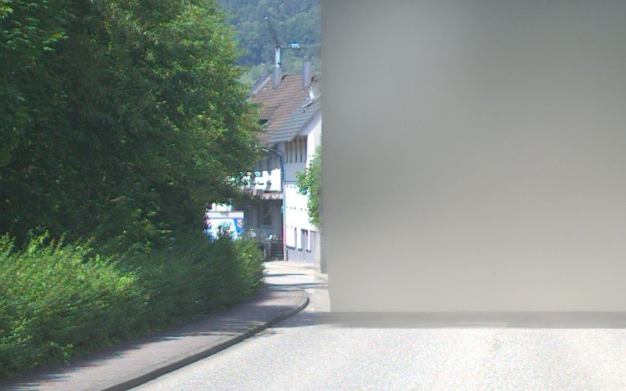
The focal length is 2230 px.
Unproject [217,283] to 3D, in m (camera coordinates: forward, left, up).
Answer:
(39.71, 1.70, -1.56)

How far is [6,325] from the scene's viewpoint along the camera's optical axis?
22574 mm

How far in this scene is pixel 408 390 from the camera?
2226 centimetres

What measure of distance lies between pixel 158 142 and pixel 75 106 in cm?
267

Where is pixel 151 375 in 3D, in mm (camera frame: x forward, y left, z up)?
(25747, 1865, -2062)

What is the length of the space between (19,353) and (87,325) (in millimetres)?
4251

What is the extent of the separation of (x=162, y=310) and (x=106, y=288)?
4.84 metres

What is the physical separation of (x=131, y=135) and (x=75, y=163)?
287 centimetres

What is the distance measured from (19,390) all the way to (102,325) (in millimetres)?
5225

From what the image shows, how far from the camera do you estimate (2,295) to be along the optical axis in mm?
22882

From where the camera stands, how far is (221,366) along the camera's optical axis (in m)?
28.3

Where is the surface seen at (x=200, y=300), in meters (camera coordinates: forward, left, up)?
(38.31, 1.93, -1.79)

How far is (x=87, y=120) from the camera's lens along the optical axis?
3841cm

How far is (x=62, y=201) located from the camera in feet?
129

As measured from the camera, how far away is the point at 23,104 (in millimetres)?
31588

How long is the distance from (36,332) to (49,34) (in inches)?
341

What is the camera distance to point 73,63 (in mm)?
39283

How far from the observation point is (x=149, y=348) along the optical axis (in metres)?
31.2
